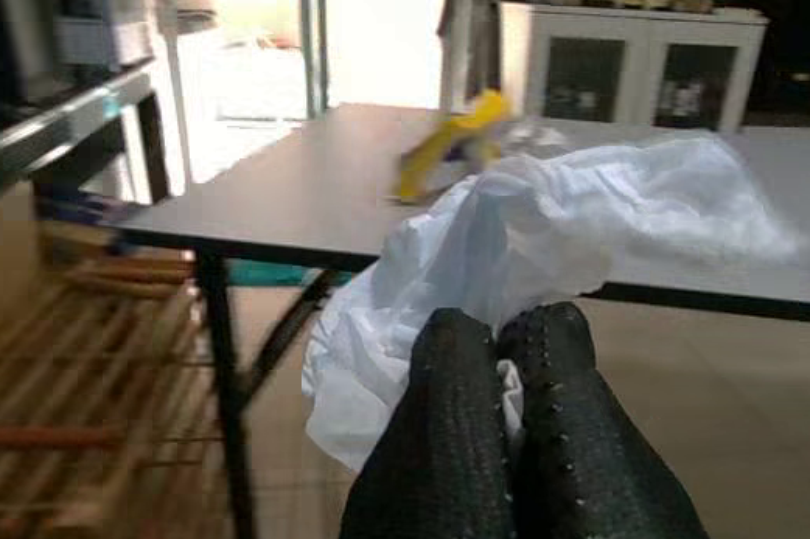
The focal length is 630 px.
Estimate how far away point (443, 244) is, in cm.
11.1
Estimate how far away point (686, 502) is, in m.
0.063
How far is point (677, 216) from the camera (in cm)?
10.3
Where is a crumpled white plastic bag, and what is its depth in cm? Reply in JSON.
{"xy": [577, 241], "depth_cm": 9.9}
